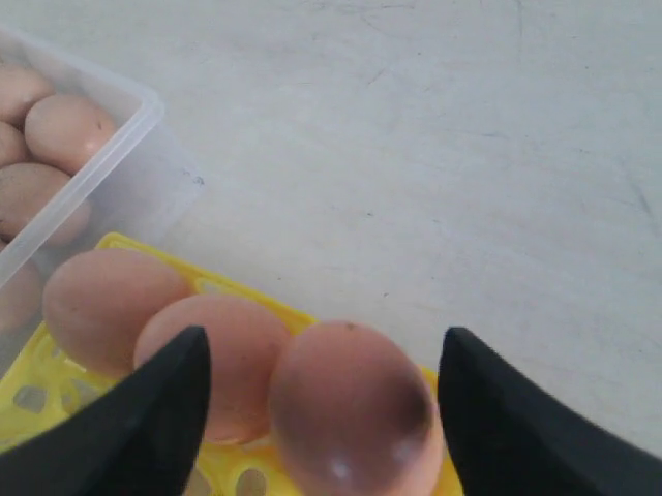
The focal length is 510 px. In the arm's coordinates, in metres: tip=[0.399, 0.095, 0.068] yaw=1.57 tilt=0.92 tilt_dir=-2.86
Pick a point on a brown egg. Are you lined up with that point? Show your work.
Brown egg: at (352, 414)
Going straight down, the gripper lands at: (327, 362)
Gap right in the image ~ 0.007 m
Gap up in the image ~ -0.013 m
Image right, in the arm's axes = (cos(yaw), sin(yaw)) = (cos(1.57), sin(1.57)) = (0.001, 1.000)
Image up, in the arm's axes = (-sin(yaw), cos(yaw)) = (-1.000, 0.001)
Move = gap right * image right + gap up * image up = 0.007 * (0.001, 1.000) + (-0.013) * (-1.000, 0.001) = (0.013, 0.007) m
Target = tip + move = (0.399, 0.095) + (0.013, 0.007) = (0.412, 0.102) m
Distance to move = sqrt(0.013**2 + 0.007**2) = 0.015 m
Lined up (within 0.02 m)? 0.015 < 0.02, so yes
